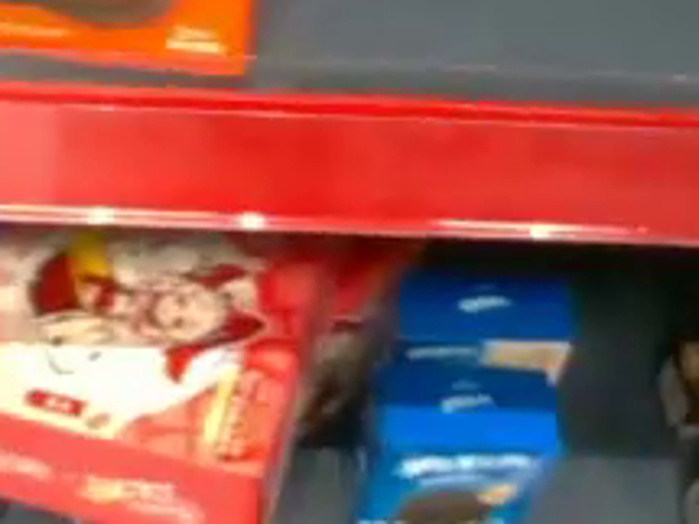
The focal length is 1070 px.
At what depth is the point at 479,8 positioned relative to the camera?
32.0 cm

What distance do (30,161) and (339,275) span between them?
26.1cm

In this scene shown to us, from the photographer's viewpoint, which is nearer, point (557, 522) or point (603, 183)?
point (603, 183)

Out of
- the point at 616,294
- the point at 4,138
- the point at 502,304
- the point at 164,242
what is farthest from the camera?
the point at 616,294

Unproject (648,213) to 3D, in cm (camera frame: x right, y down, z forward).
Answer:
(8.7, -1.4, 32.6)

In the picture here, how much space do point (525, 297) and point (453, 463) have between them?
0.330 feet

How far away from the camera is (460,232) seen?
0.32 meters

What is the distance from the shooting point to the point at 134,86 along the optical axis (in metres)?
0.29

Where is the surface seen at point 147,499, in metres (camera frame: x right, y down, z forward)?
(-0.087, 0.102, 0.446)

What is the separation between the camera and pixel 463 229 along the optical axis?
32.3 centimetres

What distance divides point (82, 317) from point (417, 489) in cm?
22.1

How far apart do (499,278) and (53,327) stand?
0.846 ft

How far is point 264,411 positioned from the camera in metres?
0.43

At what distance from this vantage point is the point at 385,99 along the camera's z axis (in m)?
0.30

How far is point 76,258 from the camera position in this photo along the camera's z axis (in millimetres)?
471

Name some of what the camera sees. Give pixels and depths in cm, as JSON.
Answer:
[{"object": "tilted red-and-white box", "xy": [121, 392], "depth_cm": 43.3}]

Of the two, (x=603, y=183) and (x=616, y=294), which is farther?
(x=616, y=294)

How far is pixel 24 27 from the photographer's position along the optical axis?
281 mm
